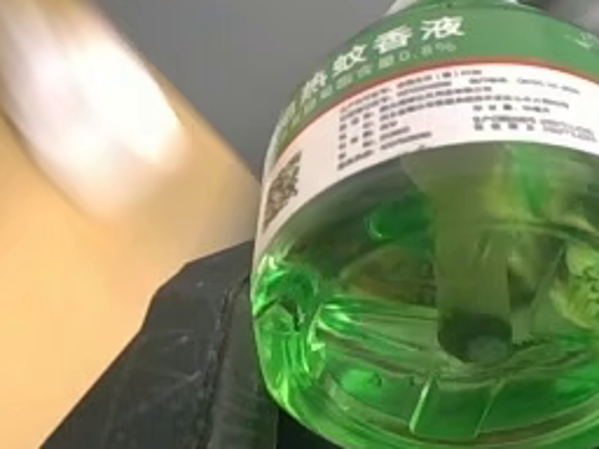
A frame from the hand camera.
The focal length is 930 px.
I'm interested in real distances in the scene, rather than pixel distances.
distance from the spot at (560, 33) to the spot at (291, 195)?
About 3.0cm apart.
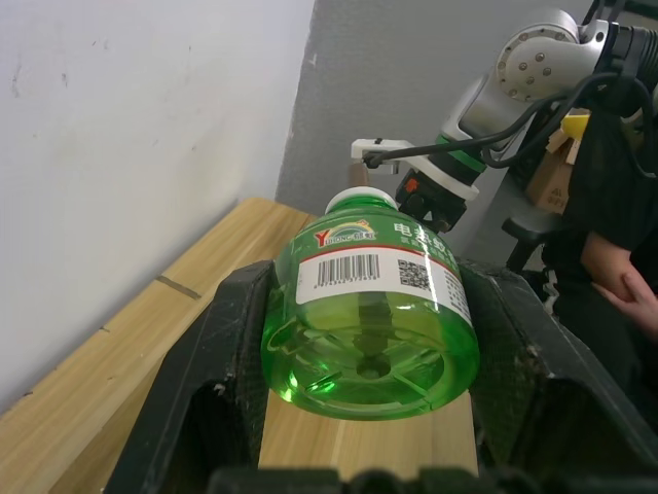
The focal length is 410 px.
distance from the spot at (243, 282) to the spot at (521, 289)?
About 5.2cm apart.
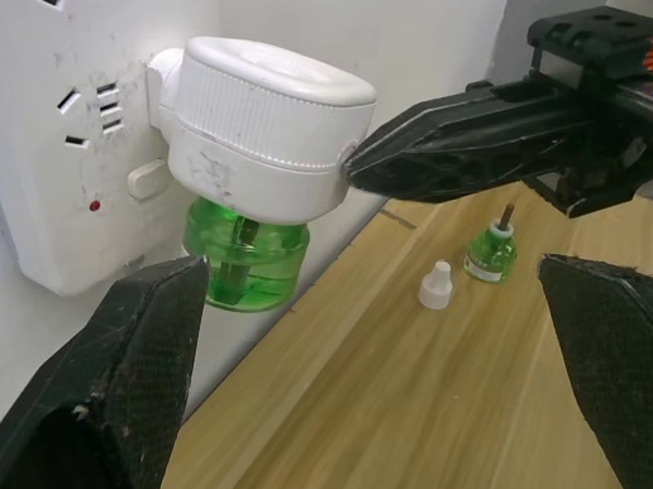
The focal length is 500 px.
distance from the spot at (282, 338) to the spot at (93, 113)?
About 26.4cm apart.
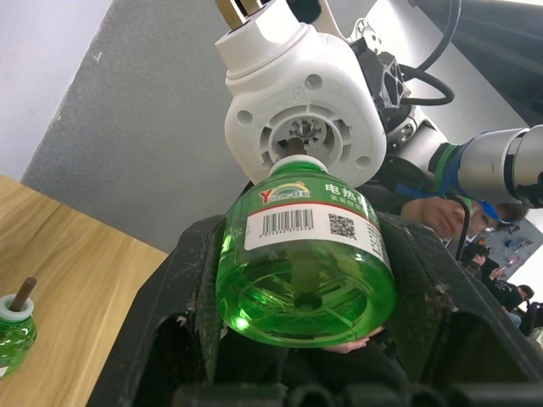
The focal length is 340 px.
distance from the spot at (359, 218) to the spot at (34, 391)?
About 27.7cm apart.
